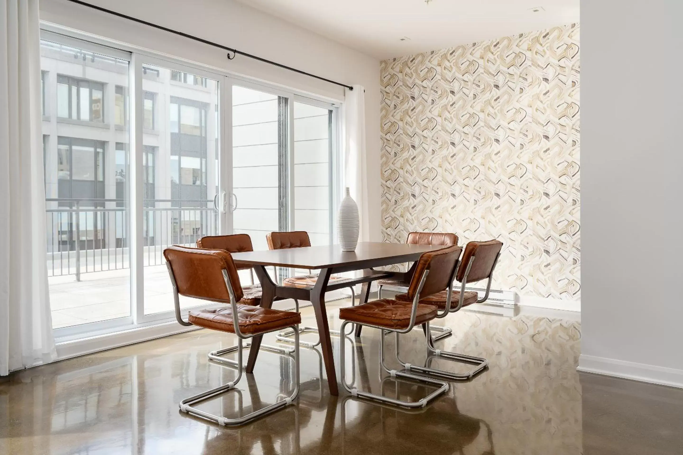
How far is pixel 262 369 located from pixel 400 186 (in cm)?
399

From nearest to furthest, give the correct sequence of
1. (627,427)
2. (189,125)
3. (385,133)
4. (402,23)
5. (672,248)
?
1. (627,427)
2. (672,248)
3. (189,125)
4. (402,23)
5. (385,133)

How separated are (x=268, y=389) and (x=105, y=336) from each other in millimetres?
1602

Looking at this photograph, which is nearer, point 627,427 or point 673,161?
point 627,427

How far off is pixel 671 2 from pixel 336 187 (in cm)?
407

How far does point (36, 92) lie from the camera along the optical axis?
3.43 m

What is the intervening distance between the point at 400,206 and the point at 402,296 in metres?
3.56

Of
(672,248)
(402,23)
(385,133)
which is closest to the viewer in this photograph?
(672,248)

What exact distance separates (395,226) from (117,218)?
3.73 m

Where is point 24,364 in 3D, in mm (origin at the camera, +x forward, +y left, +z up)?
(3357, 2057, -887)

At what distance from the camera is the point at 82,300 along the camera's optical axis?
156 inches

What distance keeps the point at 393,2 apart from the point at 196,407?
4004mm

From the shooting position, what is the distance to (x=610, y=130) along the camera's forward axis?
328cm

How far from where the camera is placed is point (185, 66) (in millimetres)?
4574

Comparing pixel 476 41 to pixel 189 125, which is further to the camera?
pixel 476 41

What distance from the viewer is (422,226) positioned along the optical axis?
6.62 metres

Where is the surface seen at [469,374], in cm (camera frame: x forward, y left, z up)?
(316, -78, -90)

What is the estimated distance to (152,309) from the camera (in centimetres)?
441

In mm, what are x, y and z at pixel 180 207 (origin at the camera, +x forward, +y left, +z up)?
(4598, 1431, 174)

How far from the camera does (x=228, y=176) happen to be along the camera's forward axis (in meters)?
4.96

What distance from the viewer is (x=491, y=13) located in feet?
17.0

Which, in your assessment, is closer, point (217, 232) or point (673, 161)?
point (673, 161)

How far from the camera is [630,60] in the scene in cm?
319
